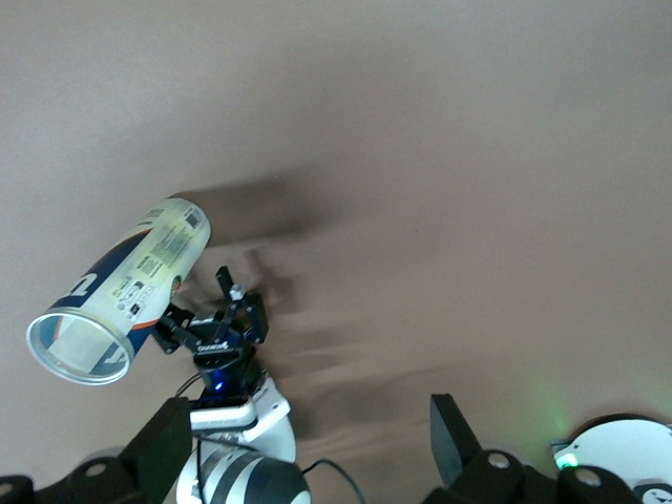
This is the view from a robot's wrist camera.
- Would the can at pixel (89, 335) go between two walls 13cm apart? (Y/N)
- Y
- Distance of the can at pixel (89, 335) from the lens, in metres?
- 0.358m
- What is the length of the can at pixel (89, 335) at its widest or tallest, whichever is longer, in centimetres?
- 20.8cm
